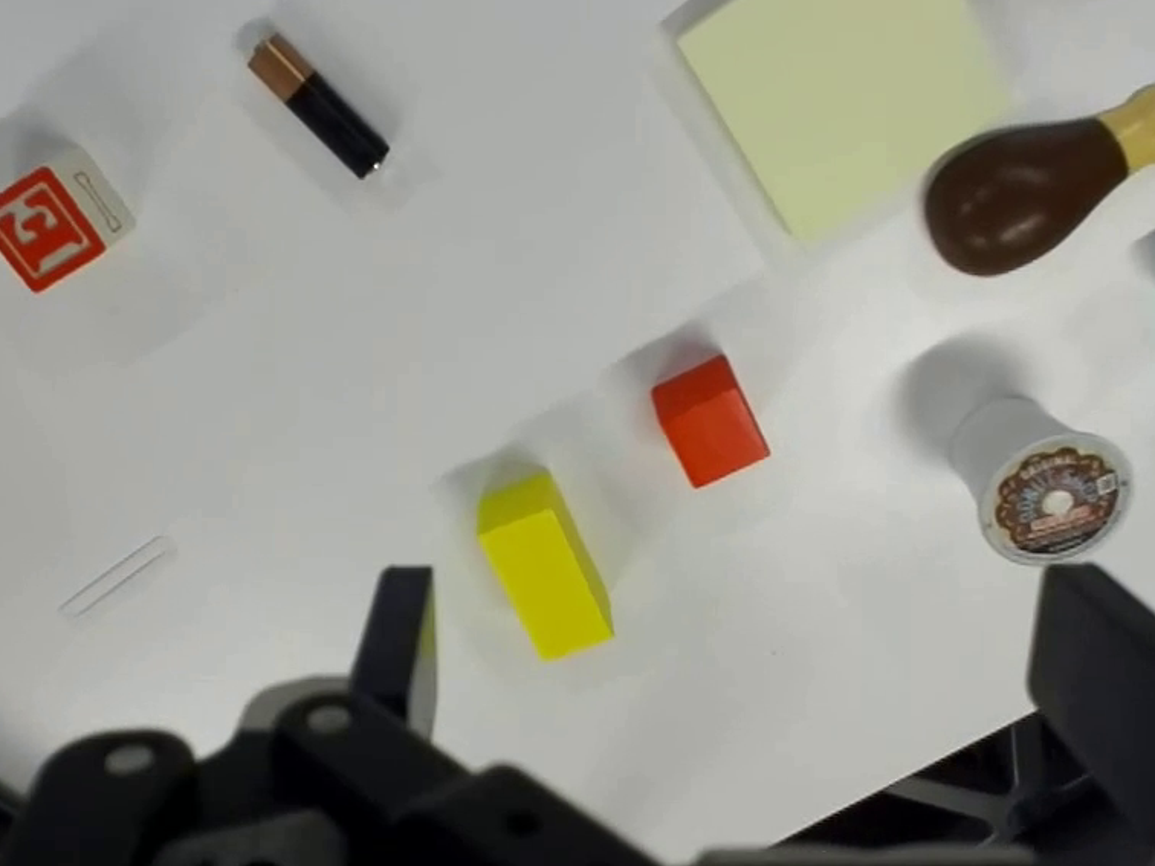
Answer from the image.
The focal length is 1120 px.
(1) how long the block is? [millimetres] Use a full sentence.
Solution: The maximum extent of the block is roughly 68 millimeters.
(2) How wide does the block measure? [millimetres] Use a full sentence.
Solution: Width-wise, the block comes in at 34 millimeters.
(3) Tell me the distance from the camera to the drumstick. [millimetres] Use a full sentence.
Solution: The depth of the drumstick is 351 millimeters.
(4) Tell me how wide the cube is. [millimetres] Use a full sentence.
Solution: The breadth of the cube is about 28 millimeters.
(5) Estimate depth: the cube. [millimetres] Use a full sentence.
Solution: From the look of it, the cube is 369 millimeters from the camera.
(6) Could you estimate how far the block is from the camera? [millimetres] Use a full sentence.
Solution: The depth at the block is 398 millimeters.
